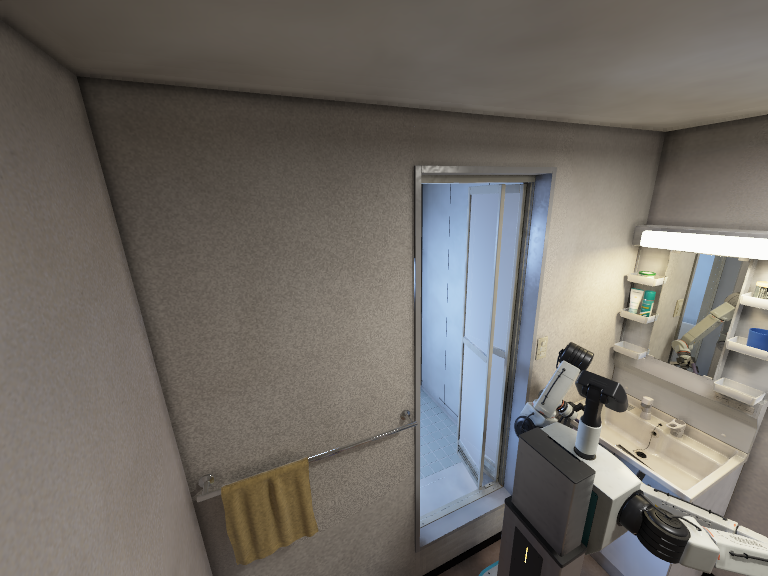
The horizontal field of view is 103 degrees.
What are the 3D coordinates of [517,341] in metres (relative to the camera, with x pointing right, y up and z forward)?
(0.700, -0.281, 1.597)

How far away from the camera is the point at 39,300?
1.508 ft

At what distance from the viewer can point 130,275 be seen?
2.633 ft

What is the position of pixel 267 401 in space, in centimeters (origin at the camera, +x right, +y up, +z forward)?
(-40.0, -39.0, 104.5)

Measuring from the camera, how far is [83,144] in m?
0.661

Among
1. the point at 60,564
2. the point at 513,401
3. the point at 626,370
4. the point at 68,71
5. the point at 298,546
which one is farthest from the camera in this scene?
the point at 626,370

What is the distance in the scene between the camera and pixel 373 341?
1.155m

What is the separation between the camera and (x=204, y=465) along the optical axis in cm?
101.2

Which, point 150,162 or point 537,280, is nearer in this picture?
point 150,162

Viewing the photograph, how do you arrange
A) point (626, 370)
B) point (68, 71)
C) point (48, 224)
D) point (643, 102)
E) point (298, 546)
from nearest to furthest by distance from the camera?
point (48, 224), point (68, 71), point (643, 102), point (298, 546), point (626, 370)

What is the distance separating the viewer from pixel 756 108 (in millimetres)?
1139

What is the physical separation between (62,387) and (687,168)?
2.345 metres

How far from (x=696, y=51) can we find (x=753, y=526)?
6.956ft

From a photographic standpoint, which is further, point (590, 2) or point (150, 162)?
point (150, 162)

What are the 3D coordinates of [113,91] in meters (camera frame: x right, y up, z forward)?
(-0.627, 0.456, 0.706)

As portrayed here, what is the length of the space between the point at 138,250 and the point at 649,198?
225.1 centimetres

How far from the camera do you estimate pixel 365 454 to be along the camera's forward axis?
1.277 m

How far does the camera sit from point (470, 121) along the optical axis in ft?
3.575

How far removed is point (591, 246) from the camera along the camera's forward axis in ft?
5.017

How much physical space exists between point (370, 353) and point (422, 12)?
97.4cm

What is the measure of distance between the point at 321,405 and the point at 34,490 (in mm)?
788

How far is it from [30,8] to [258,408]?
1015 mm

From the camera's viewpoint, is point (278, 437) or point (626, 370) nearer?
point (278, 437)
